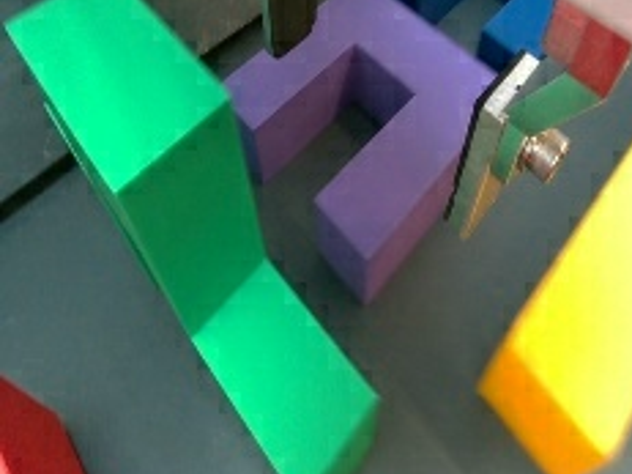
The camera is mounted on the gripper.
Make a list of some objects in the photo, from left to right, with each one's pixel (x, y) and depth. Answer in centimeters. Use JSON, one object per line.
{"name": "green block", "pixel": [562, 100], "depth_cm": 10.0}
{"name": "red block", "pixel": [592, 53], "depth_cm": 9.1}

